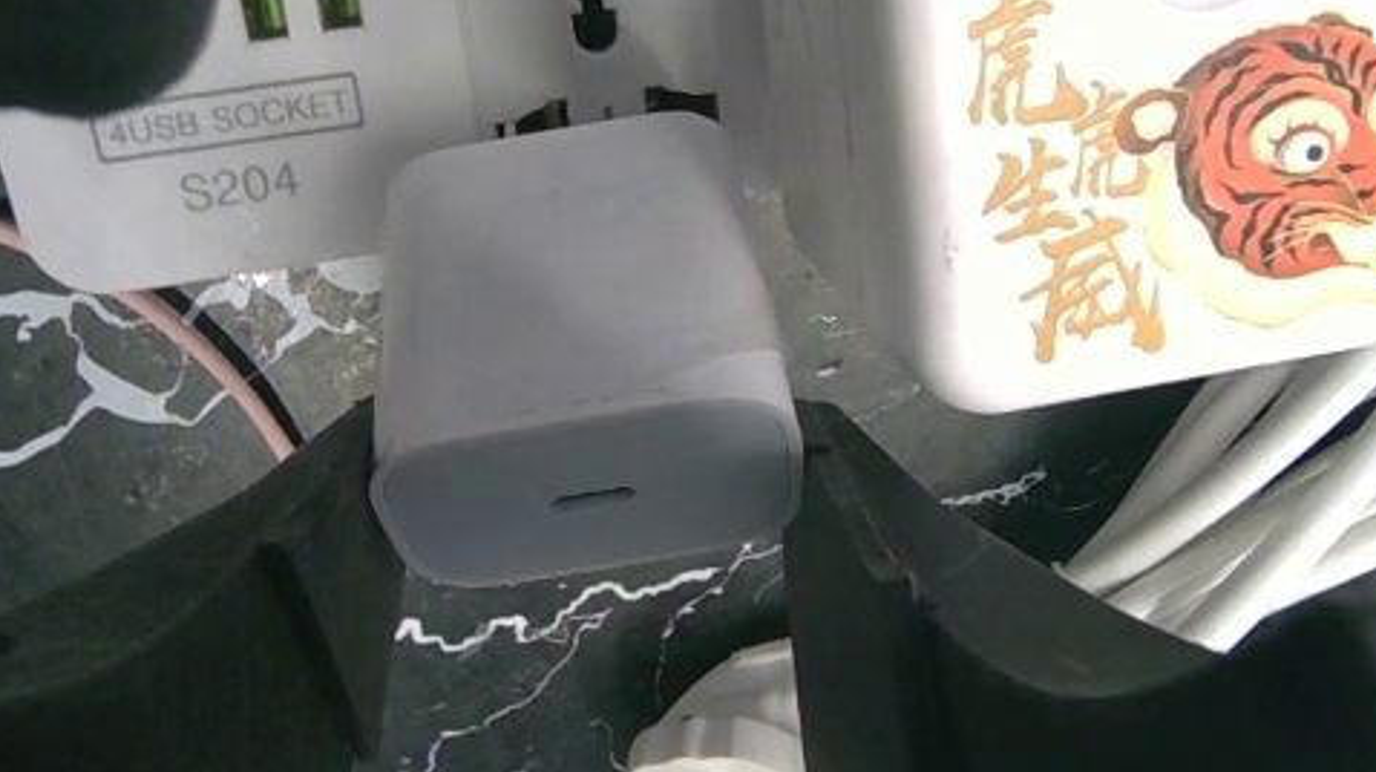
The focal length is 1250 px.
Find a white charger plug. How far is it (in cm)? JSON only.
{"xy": [585, 439], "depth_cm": 11.6}
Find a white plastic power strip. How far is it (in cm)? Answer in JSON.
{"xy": [392, 21], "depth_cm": 15.8}
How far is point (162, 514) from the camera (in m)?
0.208
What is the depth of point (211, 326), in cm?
19.9
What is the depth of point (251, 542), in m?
0.096
